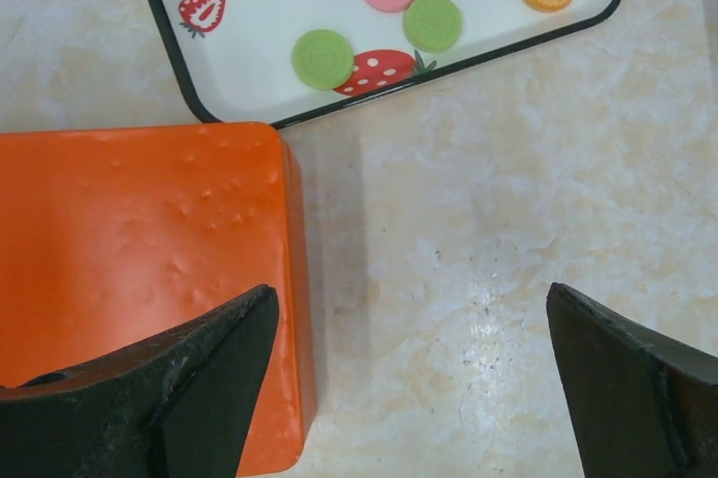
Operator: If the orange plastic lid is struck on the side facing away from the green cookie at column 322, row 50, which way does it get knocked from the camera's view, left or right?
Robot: right
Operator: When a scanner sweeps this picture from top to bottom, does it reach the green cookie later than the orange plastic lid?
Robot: no
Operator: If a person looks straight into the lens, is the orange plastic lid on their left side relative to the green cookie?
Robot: no
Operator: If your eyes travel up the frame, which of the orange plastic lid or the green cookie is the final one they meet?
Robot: the green cookie
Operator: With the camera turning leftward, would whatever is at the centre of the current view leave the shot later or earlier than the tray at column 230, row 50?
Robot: earlier
